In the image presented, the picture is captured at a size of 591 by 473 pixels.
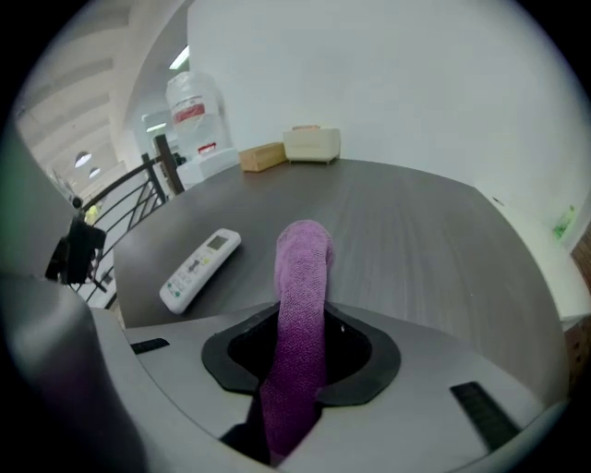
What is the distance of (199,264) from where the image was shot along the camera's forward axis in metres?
0.151

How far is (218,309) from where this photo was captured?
0.411ft

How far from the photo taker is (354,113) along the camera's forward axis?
17.34 inches

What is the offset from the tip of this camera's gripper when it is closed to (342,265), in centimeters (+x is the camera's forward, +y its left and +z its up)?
(5.0, -5.6, 1.5)

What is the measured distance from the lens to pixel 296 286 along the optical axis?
0.093 meters

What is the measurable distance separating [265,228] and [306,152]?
1.387ft

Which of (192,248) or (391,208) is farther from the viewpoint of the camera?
(391,208)

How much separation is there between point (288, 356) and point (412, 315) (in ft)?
0.386

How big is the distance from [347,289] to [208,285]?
0.163 meters

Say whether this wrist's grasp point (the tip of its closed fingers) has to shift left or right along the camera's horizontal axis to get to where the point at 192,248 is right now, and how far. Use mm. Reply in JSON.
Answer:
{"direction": "left", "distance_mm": 177}

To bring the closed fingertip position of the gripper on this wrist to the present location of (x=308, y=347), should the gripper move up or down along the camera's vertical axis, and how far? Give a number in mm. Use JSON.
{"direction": "down", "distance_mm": 20}

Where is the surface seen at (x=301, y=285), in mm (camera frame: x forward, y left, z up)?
(93, -1, -36)

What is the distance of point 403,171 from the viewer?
1.412 ft

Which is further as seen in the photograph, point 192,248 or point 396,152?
point 396,152

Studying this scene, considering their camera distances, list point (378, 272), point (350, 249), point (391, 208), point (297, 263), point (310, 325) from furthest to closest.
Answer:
point (391, 208) > point (350, 249) > point (378, 272) > point (297, 263) > point (310, 325)

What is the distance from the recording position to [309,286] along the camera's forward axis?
0.305 feet

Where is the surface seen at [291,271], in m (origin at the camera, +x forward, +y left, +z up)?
(0.099, 0.007, -0.027)

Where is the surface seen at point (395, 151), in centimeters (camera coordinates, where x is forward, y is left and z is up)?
(47.1, -40.0, 34.3)

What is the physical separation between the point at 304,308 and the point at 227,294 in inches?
4.07

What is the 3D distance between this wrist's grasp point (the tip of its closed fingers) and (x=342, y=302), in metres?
0.052

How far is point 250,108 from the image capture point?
0.557 metres

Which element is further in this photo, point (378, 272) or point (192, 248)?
point (192, 248)

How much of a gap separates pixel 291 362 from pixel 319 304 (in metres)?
0.043

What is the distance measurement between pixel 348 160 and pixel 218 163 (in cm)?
65.0

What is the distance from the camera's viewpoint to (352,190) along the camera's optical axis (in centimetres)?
31.0

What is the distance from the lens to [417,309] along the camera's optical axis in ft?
0.339

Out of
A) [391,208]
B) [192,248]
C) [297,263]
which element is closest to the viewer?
[297,263]
